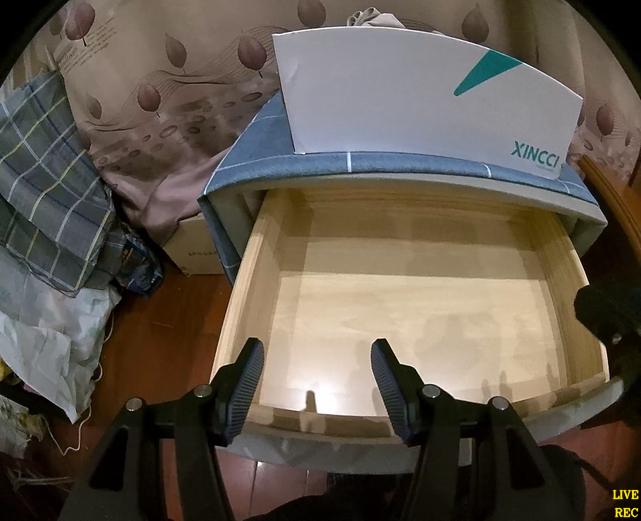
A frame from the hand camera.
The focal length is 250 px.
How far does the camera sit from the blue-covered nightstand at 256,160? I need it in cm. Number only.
20
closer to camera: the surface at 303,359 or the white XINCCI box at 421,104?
white XINCCI box at 421,104
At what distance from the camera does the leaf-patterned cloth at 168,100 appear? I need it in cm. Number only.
37
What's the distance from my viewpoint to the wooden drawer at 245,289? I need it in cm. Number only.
21
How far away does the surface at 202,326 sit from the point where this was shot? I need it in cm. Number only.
61
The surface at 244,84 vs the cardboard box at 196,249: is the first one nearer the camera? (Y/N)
Y.
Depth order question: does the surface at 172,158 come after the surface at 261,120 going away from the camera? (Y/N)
Y.
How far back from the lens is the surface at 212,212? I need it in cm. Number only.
22
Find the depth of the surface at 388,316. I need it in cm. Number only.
25
